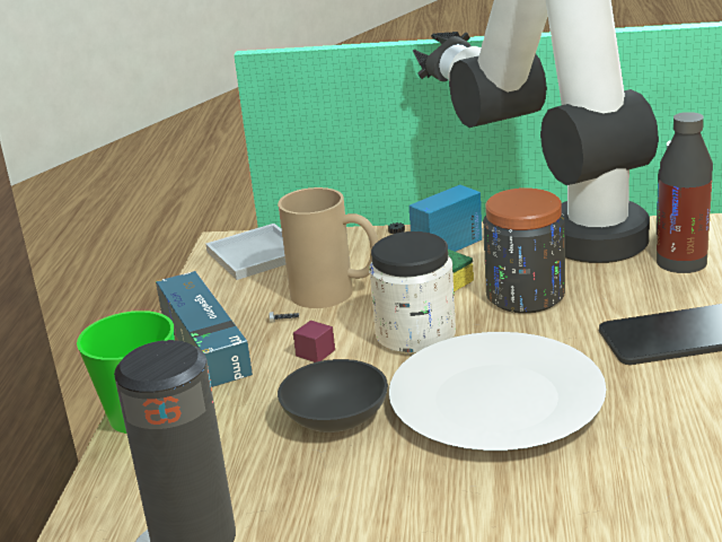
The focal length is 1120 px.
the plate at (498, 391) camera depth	40.8 inches.
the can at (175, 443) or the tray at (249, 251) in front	The can.
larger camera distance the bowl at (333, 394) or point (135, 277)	Point (135, 277).
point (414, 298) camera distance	42.5 inches.
